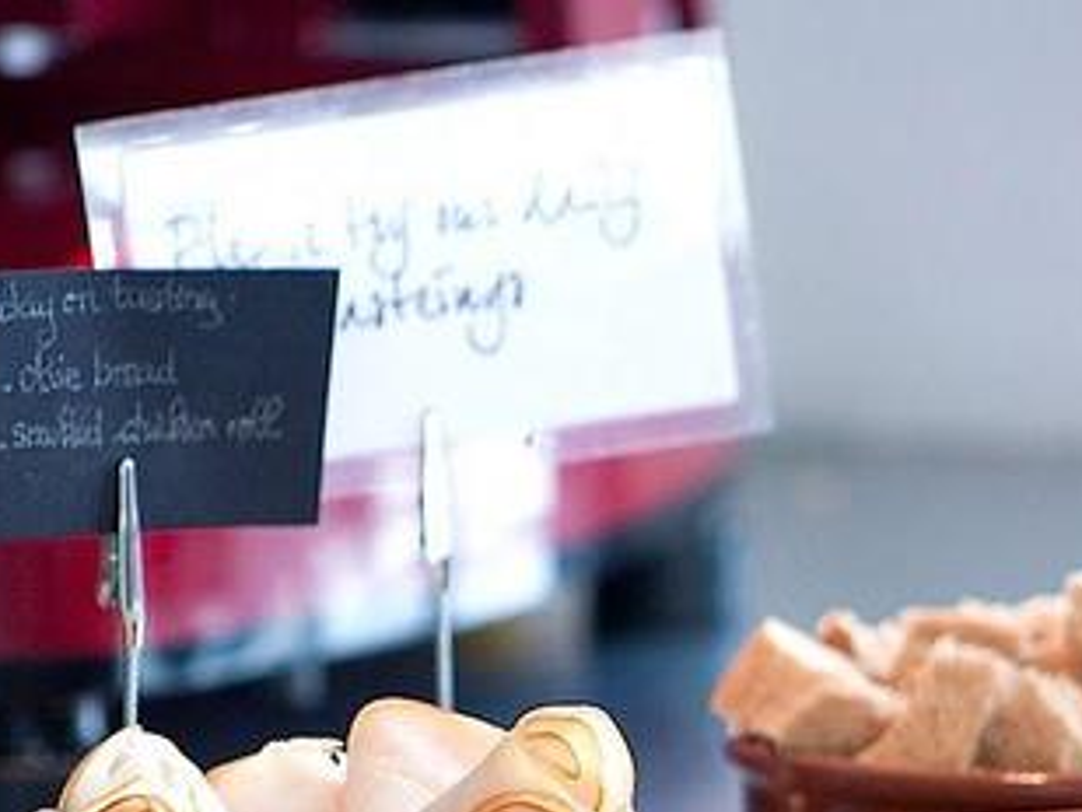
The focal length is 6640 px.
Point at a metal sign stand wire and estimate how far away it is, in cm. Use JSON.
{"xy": [439, 547], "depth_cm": 137.3}
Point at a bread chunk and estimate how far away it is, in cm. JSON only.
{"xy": [800, 694], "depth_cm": 140.3}
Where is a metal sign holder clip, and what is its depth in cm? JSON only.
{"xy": [127, 586], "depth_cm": 127.6}
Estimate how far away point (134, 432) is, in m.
1.269
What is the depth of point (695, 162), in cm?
142.6
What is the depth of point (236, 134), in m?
1.343
